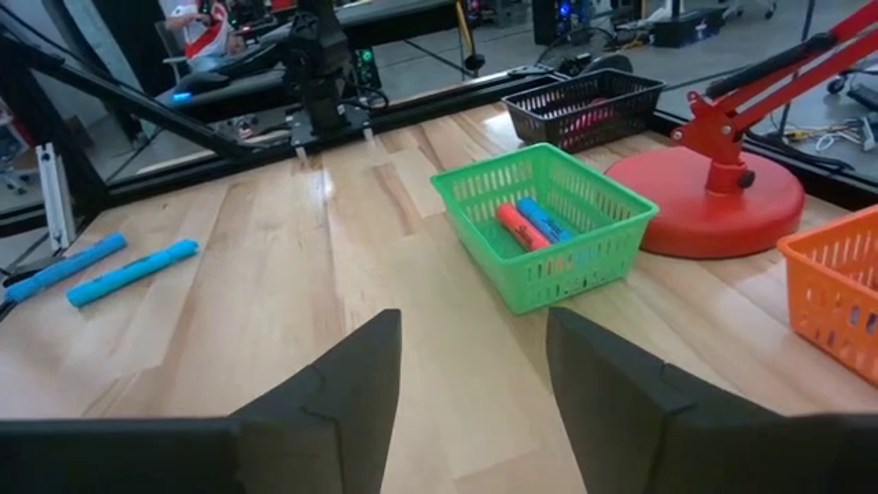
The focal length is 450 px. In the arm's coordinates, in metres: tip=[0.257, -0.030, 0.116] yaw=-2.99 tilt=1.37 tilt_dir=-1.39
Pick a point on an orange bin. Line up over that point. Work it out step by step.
Orange bin: at (830, 253)
Spot straight below the gripper: below the picture
Error right in the picture ≈ 0.196 m
Error up in the picture ≈ 0.123 m
Picture right, in the arm's axes = (cos(yaw), sin(yaw)) = (cos(-2.99), sin(-2.99)) = (-0.989, -0.151)
Picture up, in the arm's axes = (-sin(yaw), cos(yaw)) = (0.151, -0.989)
Move = error right × picture right + error up × picture up = 0.196 × (-0.989, -0.151) + 0.123 × (0.151, -0.989) = (-0.175, -0.151) m
New position = tip + move = (0.257, -0.030) + (-0.175, -0.151) = (0.082, -0.181) m
Distance to move = √((-0.175)² + (-0.151)²) = 0.231 m
Lined up to begin with (within 0.02 m)? 0.231 ≥ 0.02, so no
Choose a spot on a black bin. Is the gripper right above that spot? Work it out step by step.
Black bin: at (559, 117)
Spot straight below the gripper: below the picture
Error right in the picture ≈ 0.110 m
Error up in the picture ≈ 0.398 m
Picture right, in the arm's axes = (cos(yaw), sin(yaw)) = (cos(-2.99), sin(-2.99)) = (-0.989, -0.151)
Picture up, in the arm's axes = (-sin(yaw), cos(yaw)) = (0.151, -0.989)
Move = error right × picture right + error up × picture up = 0.110 × (-0.989, -0.151) + 0.398 × (0.151, -0.989) = (-0.049, -0.410) m
New position = tip + move = (0.257, -0.030) + (-0.049, -0.410) = (0.208, -0.440) m
Distance to move = √((-0.049)² + (-0.410)²) = 0.413 m
Lined up (within 0.02 m)? 0.413 ≥ 0.02, so no
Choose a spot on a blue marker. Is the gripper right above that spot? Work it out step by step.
Blue marker: at (528, 207)
Spot straight below the gripper: below the picture
Error right in the picture ≈ 0.052 m
Error up in the picture ≈ 0.266 m
Picture right, in the arm's axes = (cos(yaw), sin(yaw)) = (cos(-2.99), sin(-2.99)) = (-0.989, -0.151)
Picture up, in the arm's axes = (-sin(yaw), cos(yaw)) = (0.151, -0.989)
Move = error right × picture right + error up × picture up = 0.052 × (-0.989, -0.151) + 0.266 × (0.151, -0.989) = (-0.011, -0.271) m
New position = tip + move = (0.257, -0.030) + (-0.011, -0.271) = (0.246, -0.301) m
Distance to move = √((-0.011)² + (-0.271)²) = 0.271 m
Lined up (within 0.02 m)? 0.271 ≥ 0.02, so no
